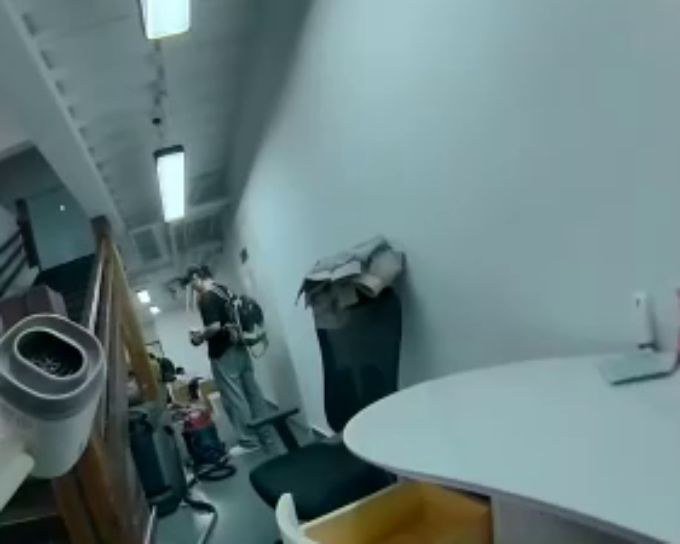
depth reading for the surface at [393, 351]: 129 centimetres
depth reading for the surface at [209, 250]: 447 centimetres
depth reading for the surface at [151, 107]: 213 centimetres
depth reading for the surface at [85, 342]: 18 centimetres
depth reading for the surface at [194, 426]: 272 centimetres
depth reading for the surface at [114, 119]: 203 centimetres
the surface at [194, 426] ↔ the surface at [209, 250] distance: 241 centimetres
